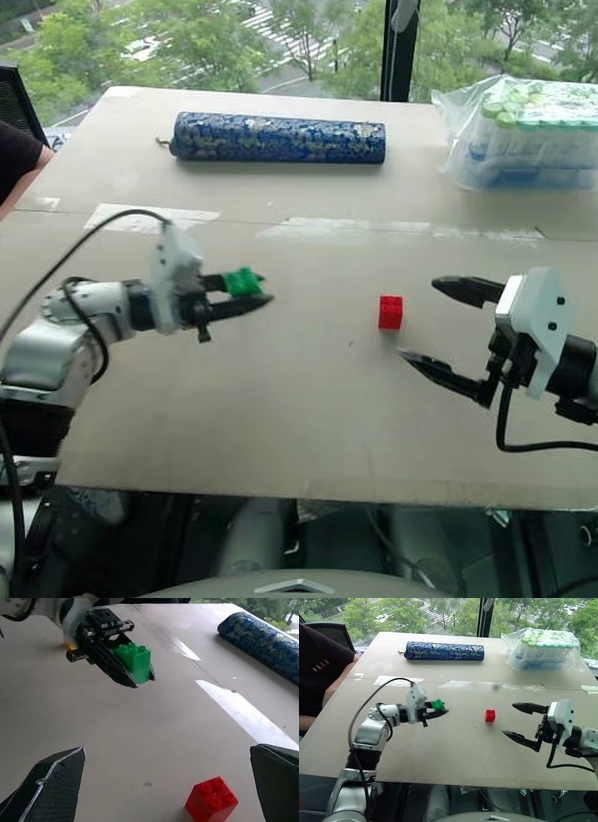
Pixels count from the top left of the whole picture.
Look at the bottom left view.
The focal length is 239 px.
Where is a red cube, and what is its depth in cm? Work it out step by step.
Pixel: (211, 803)
Endpoints: (190, 814), (231, 790)
Span in the image = √((231 - 190)² + (814 - 790)²) = 48 px
Physical span ≈ 4.6 cm
Distance = focal length × physical span / span in the image = 239 × 4.6 / 48 = 22.9 cm
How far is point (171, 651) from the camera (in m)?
0.521
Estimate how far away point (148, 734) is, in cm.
31.4
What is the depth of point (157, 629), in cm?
60.1
